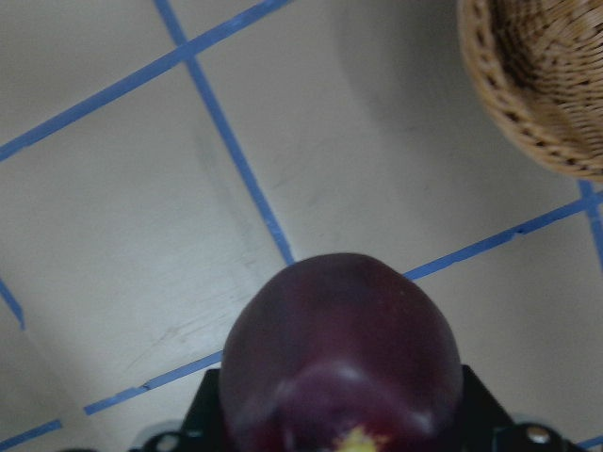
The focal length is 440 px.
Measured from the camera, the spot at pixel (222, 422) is 12.5 cm away.
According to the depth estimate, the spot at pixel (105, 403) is 41.8 cm from the camera.
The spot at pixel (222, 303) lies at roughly 38.3 cm from the camera.
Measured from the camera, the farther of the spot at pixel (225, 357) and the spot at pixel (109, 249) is the spot at pixel (109, 249).
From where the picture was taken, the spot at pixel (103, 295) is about 38.3 cm away.
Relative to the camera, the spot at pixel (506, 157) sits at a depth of 34.0 cm.
